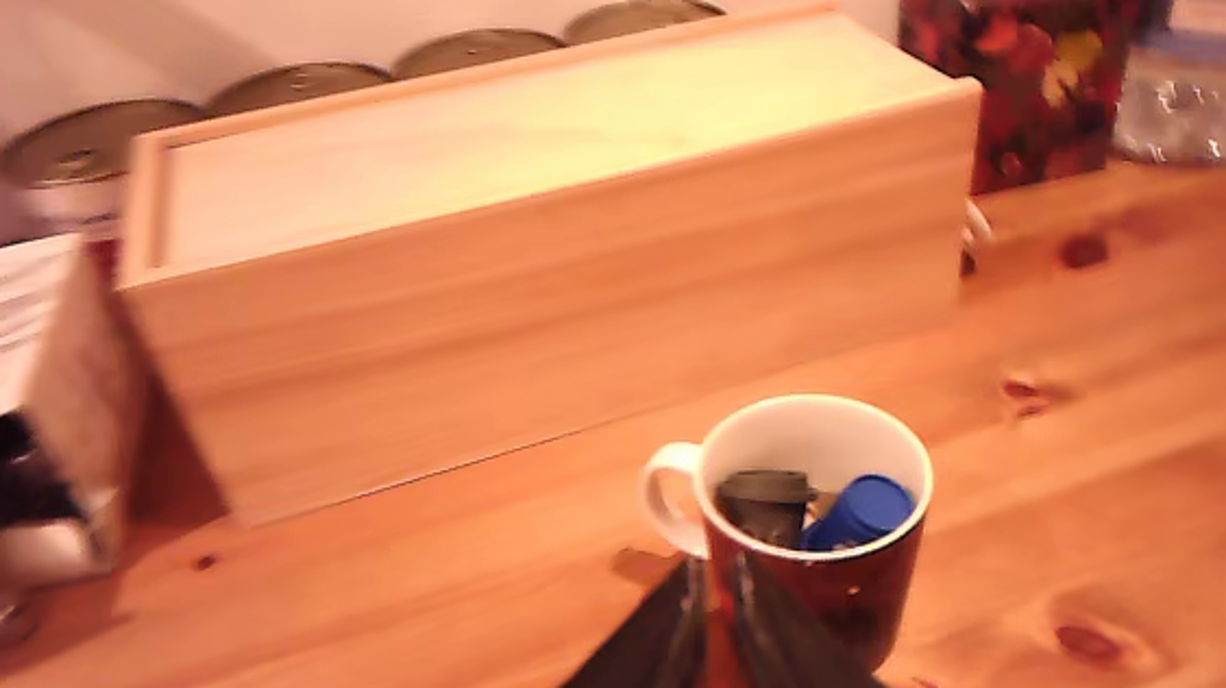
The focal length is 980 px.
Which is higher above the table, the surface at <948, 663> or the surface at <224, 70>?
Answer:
surface at <224, 70>
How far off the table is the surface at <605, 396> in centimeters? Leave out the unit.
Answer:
1.6
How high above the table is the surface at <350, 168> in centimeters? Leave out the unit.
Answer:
13.1
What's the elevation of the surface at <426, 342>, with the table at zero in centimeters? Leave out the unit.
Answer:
7.5
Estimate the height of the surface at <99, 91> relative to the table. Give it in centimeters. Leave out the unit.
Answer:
12.4
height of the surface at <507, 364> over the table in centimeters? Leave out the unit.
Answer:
5.2
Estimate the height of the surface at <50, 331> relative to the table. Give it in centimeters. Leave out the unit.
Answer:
9.4
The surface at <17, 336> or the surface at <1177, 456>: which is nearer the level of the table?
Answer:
surface at <1177, 456>
